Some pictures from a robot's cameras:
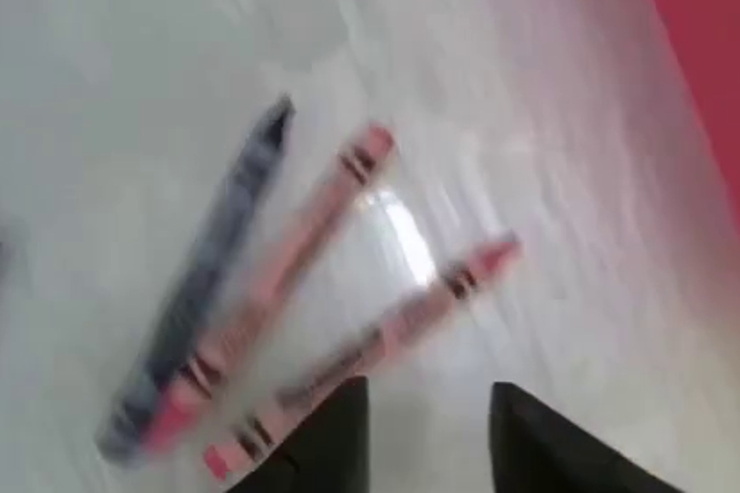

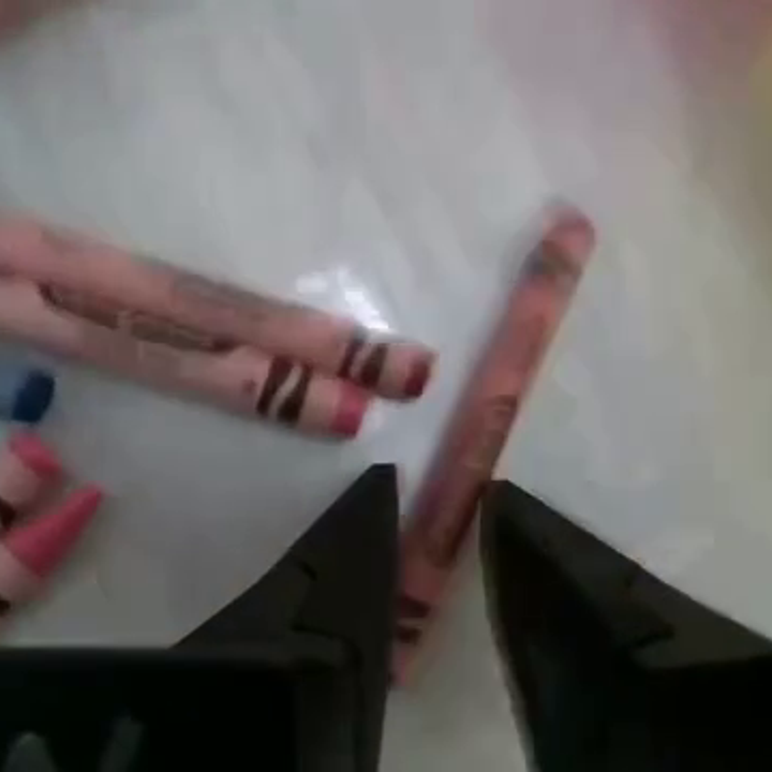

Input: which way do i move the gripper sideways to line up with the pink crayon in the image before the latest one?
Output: Left
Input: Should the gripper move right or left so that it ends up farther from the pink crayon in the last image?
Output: Right
